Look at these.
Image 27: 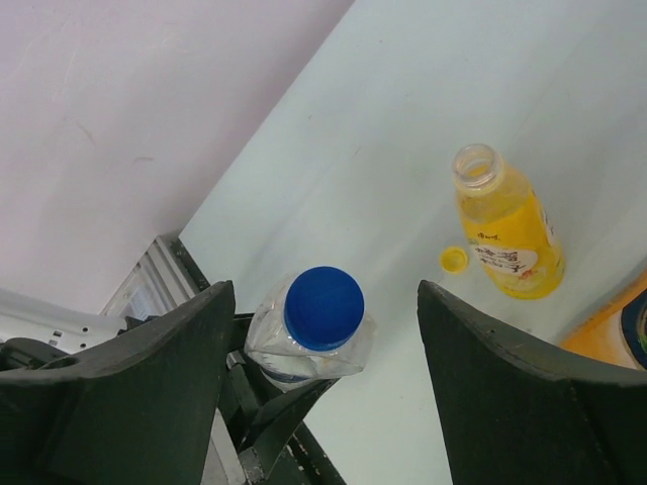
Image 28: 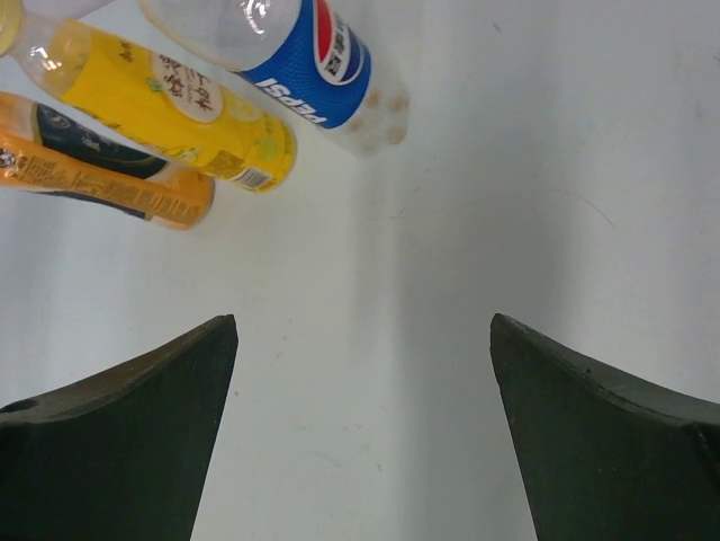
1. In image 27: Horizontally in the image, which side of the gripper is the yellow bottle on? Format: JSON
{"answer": "right"}
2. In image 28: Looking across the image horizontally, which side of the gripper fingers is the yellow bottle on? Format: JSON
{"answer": "left"}
